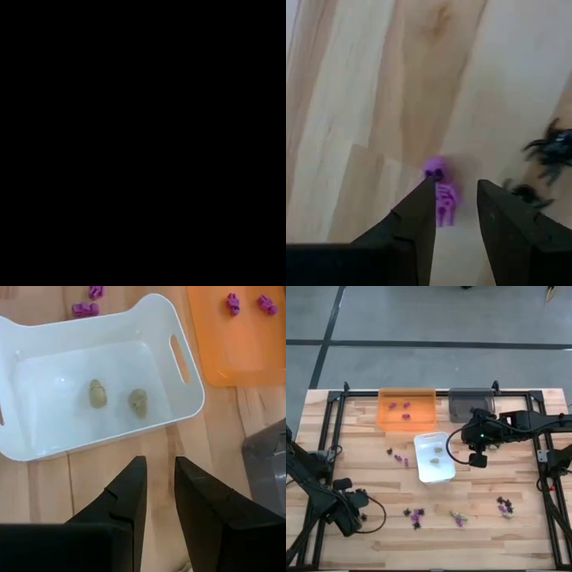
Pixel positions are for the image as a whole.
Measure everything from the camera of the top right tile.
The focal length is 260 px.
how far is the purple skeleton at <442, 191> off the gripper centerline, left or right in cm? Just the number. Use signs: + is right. -0.6
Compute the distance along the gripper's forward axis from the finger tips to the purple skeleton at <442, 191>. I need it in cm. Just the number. 1.8
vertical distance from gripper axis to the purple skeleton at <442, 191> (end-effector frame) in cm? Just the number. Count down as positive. +1.1
